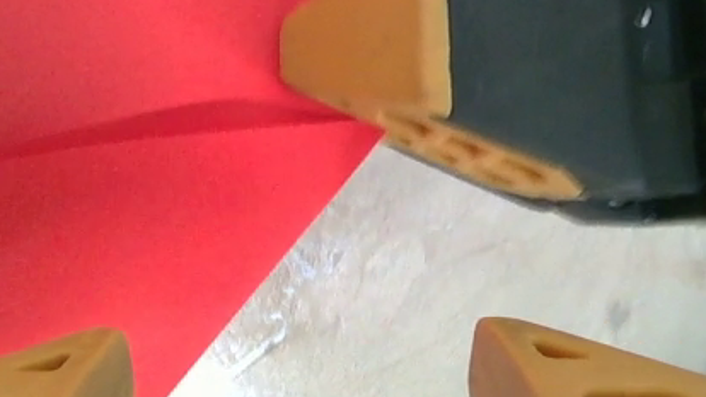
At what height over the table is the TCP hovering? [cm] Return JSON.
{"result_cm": 7.2}
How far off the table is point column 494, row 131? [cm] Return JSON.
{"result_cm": 8.1}
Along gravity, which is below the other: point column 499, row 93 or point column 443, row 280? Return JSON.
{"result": "point column 443, row 280"}
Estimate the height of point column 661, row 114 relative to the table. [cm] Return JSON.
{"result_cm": 9.8}
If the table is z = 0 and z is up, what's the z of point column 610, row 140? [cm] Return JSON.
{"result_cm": 9.4}
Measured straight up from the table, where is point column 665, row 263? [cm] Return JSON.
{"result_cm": 0.0}
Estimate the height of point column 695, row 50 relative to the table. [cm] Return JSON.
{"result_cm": 10.1}
